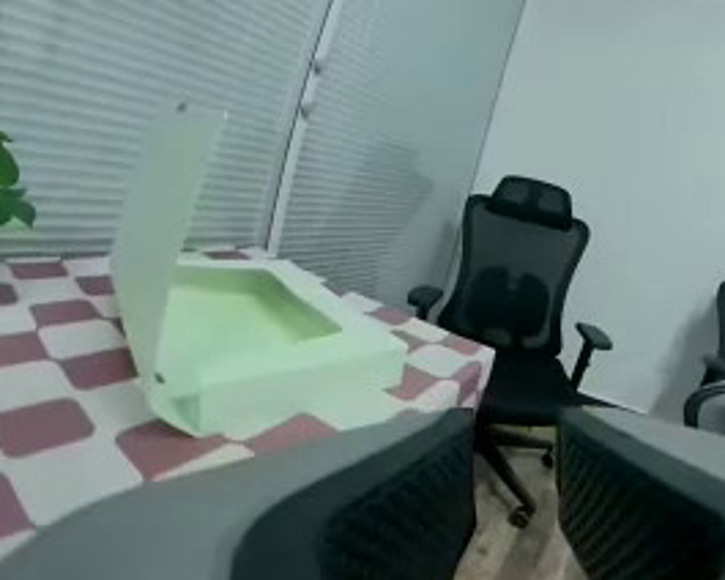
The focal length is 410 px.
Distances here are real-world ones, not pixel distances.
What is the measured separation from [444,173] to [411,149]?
30.0cm

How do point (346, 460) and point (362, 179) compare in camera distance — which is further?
point (362, 179)

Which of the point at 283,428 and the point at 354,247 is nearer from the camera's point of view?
the point at 283,428

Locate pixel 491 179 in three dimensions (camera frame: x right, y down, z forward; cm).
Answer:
(60.6, -53.7, 188.9)

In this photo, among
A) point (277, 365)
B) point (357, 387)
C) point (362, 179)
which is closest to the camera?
point (277, 365)

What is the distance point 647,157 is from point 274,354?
72.16 inches

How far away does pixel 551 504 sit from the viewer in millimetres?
1344

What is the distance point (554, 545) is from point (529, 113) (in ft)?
5.958

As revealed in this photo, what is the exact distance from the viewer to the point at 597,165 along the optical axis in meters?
1.618

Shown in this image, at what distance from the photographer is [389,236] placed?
1.465 metres

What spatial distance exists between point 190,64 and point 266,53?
0.179 meters

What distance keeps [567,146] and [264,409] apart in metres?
1.802

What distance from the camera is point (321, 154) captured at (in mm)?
1064

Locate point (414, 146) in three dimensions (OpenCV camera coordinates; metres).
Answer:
(0.162, -0.494, 1.377)

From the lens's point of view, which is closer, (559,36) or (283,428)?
(283,428)

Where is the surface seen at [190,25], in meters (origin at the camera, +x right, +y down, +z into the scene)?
(-0.348, -0.454, 0.688)

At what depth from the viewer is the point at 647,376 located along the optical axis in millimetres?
1679

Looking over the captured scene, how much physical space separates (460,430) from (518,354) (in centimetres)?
158.6

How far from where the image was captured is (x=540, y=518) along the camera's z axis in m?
1.284

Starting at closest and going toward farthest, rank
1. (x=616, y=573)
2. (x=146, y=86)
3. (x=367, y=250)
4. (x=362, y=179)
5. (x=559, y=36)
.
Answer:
(x=616, y=573) → (x=146, y=86) → (x=362, y=179) → (x=367, y=250) → (x=559, y=36)

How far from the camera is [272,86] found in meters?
0.881

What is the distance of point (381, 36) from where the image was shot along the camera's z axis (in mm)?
1036

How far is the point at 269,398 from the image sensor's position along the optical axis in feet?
1.388
